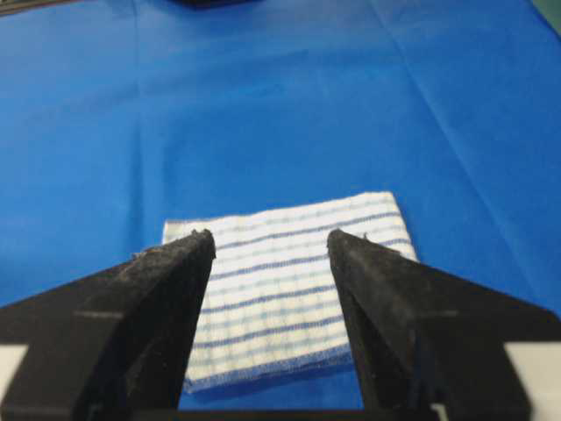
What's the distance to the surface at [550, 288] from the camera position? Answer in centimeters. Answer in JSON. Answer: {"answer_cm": 38.9}
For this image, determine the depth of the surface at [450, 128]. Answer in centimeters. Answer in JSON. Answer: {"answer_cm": 50.9}
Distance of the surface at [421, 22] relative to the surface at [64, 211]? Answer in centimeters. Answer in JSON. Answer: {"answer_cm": 42.8}
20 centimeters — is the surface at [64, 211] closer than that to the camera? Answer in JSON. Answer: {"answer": false}
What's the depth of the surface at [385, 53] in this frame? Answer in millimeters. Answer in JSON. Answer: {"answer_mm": 597}
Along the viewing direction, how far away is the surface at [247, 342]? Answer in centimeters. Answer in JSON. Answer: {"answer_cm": 37.1}
